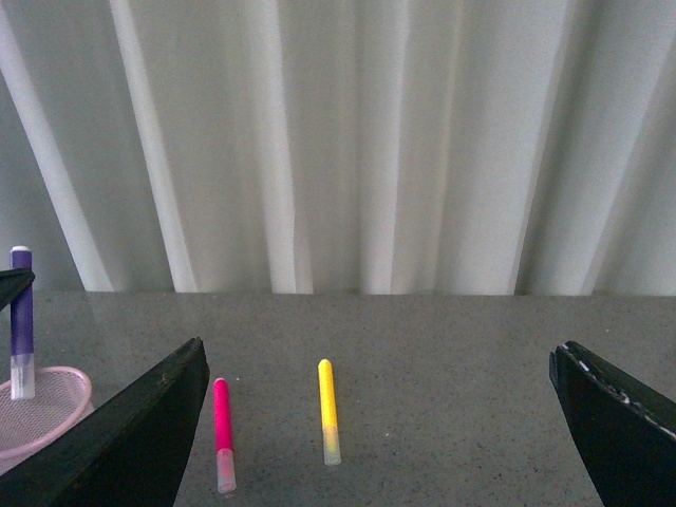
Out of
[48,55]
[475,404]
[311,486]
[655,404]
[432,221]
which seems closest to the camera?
[655,404]

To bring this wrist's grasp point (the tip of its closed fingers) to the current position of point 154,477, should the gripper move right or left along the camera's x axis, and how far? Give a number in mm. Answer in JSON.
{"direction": "left", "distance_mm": 42}

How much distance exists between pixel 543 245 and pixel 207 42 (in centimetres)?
55.1

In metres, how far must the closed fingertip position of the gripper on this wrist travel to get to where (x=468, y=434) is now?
0.38

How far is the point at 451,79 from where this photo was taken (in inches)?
20.68

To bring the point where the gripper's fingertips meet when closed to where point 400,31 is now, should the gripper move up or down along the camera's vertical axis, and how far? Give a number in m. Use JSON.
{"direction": "up", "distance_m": 0.277}

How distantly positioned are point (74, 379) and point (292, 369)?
0.750ft

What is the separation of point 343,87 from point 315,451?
1.424 feet

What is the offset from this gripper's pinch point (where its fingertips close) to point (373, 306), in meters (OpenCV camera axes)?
(0.044, 0.049, 0.528)

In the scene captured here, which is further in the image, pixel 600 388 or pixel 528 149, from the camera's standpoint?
pixel 528 149

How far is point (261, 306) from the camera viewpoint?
631mm

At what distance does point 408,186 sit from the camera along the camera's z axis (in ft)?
1.88

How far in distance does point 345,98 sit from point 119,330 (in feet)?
1.45

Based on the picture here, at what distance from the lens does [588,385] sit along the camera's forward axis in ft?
0.28

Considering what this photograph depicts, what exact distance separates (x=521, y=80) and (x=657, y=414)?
0.52m

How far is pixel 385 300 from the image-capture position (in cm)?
64.2

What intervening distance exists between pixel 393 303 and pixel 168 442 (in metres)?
0.57

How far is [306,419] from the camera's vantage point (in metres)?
0.45

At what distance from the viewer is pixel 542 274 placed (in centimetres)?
66.6

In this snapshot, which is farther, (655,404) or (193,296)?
(193,296)

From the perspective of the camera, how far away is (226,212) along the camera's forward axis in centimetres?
63.8

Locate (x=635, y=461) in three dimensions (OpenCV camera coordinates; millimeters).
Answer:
(53, 36, 74)

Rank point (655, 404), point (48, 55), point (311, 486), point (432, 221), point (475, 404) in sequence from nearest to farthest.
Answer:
1. point (655, 404)
2. point (311, 486)
3. point (475, 404)
4. point (48, 55)
5. point (432, 221)

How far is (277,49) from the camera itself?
463 mm

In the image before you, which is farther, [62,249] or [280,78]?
[62,249]

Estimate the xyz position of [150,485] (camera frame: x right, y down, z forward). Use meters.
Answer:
(-0.035, 0.042, 0.077)

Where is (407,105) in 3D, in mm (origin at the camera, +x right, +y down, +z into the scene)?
(84, -187, 510)
